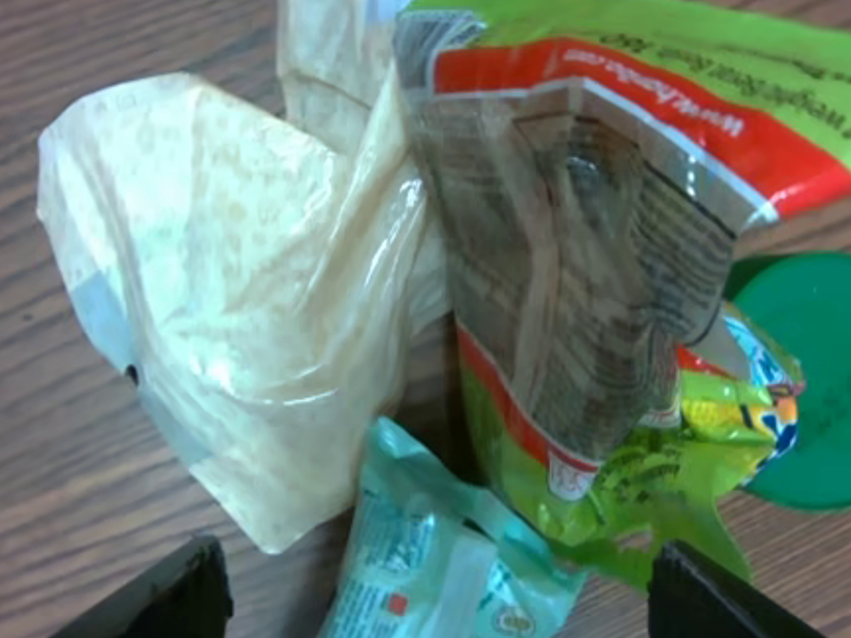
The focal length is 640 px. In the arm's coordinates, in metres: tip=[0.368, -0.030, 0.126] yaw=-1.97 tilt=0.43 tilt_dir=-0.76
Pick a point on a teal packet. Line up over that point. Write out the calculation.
Teal packet: pixel (416, 554)
Going straight down, the gripper lands at: (392, 461)
Gap right in the picture ≈ 0.006 m
Gap up in the picture ≈ -0.021 m
Picture right, in the arm's axes = (cos(yaw), sin(yaw)) = (cos(-1.97), sin(-1.97)) = (-0.389, -0.921)
Picture up, in the arm's axes = (-sin(yaw), cos(yaw)) = (0.921, -0.389)
Move = gap right * picture right + gap up * picture up = 0.006 * (-0.389, -0.921) + (-0.021) * (0.921, -0.389) = (-0.022, 0.003) m
New position = tip + move = (0.368, -0.030) + (-0.022, 0.003) = (0.346, -0.027) m
Distance to move = sqrt((-0.022)^2 + 0.003^2) = 0.022 m
Lined up to begin with (within 0.02 m)? 0.022 >= 0.02, so no
